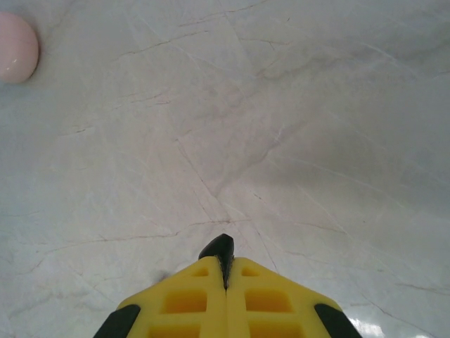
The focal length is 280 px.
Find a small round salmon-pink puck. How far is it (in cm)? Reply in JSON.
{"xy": [19, 47], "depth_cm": 19.6}
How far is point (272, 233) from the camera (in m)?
0.151
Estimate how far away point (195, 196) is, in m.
0.167
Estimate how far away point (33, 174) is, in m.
0.221
